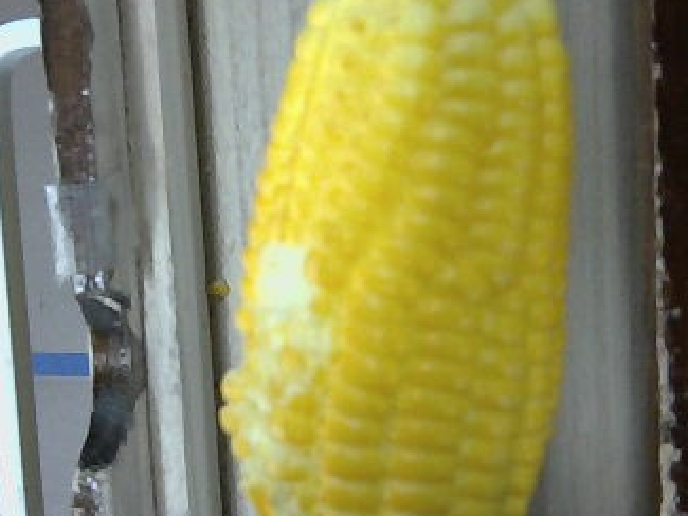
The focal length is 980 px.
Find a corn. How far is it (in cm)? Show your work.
Pixel: (390, 394)
Endpoints: (254, 204), (565, 257)
Size in the image = √((565 - 254)² + (257 - 204)²) = 315 px
Actual size ≈ 4.0 cm
Depth = focal length × actual size / size in the image = 980 × 4.0 / 315 = 12.4 cm
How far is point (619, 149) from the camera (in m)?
0.272
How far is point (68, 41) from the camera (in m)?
0.214
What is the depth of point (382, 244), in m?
0.114
